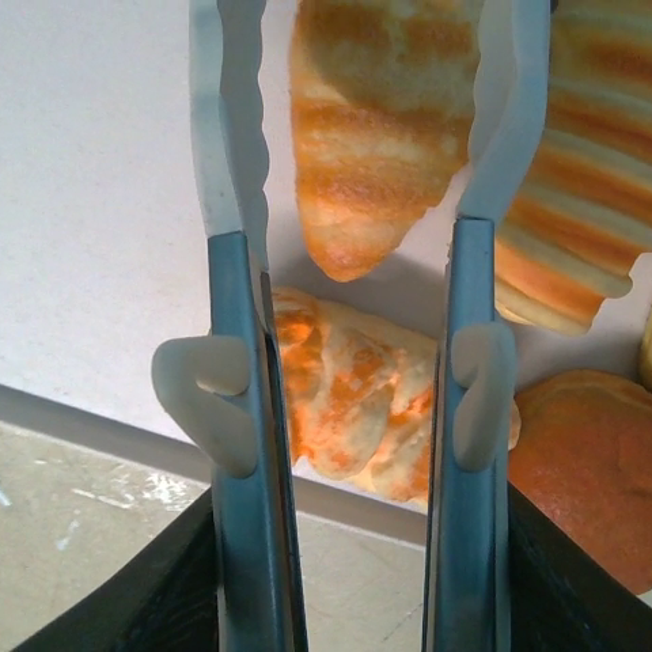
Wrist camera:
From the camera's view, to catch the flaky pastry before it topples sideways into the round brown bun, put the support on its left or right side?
Right.
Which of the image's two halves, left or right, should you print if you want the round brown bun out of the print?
Left.
